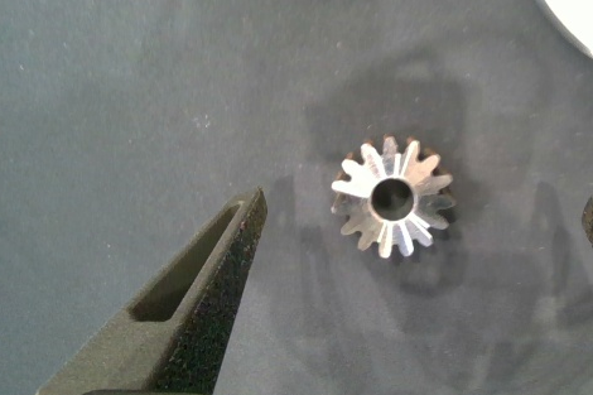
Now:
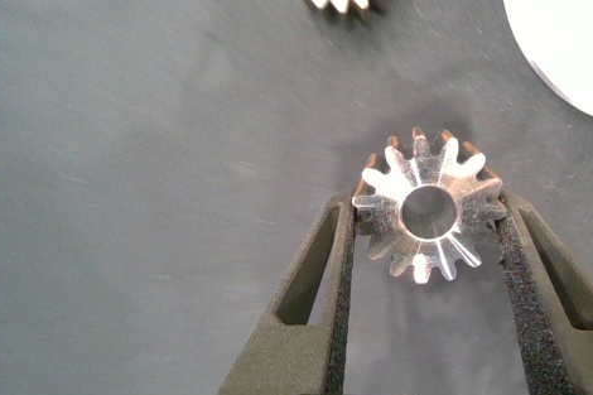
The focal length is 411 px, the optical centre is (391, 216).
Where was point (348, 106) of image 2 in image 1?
[324, 47]
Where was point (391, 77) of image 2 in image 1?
[375, 12]
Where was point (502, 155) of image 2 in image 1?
[502, 109]
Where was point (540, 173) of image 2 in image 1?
[544, 130]
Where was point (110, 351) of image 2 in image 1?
[54, 331]
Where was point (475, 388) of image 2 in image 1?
[465, 367]
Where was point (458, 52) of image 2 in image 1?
out of view
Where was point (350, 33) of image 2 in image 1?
out of view
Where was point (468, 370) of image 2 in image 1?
[458, 348]
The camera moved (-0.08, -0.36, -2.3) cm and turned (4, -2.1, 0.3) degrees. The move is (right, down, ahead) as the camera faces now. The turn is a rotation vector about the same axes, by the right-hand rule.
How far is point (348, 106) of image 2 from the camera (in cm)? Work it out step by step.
Same point in image 1: (324, 47)
Lens distortion: small
With the camera's turn undone = (324, 47) rotated by (-4, 2.1, -0.3) degrees = (340, 81)
Shift in y = 81 − 106 = -25 px
Pixels from centre = 81 − 216 = -135 px
Depth = (focal length × move down − pixels from centre × move ahead) ÷ shift = (411 × (-0.36) − (-135) × (-2.3)) ÷ (-25) = (-147.96 − 310.5) ÷ (-25) = -458.46 ÷ (-25) = 18.3 cm
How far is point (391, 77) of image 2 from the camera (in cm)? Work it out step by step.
Same point in image 1: (375, 12)
Lens distortion: small
With the camera's turn undone = (375, 12) rotated by (-4, 2.1, -0.3) degrees = (389, 47)
Shift in y = 47 − 77 = -30 px
Pixels from centre = 47 − 216 = -169 px
Depth = (focal length × move down − pixels from centre × move ahead) ÷ shift = (411 × (-0.36) − (-169) × (-2.3)) ÷ (-30) = (-147.96 − 388.7) ÷ (-30) = -536.66 ÷ (-30) = 17.9 cm
